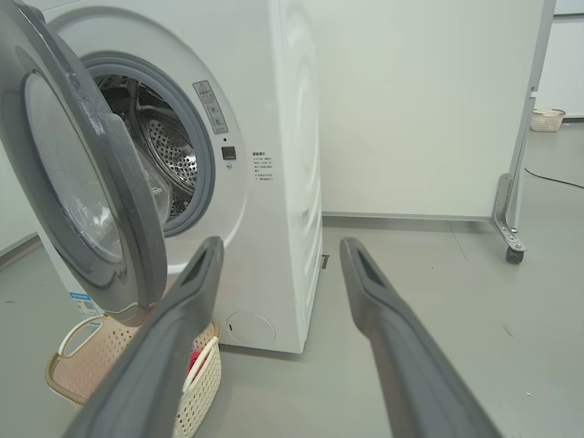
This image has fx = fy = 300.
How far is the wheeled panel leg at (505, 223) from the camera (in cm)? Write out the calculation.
Actual span ≈ 24.9 cm
Edges: (498, 183), (513, 263)
Span in the image = √((513 − 498)² + (263 − 183)²) = 81 px
Distance = focal length × actual span ÷ span in the image = 300 × 24.9 ÷ 81 = 92.2 cm
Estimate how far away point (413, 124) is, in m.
0.890
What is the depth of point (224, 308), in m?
0.628
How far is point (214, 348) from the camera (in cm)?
54.4
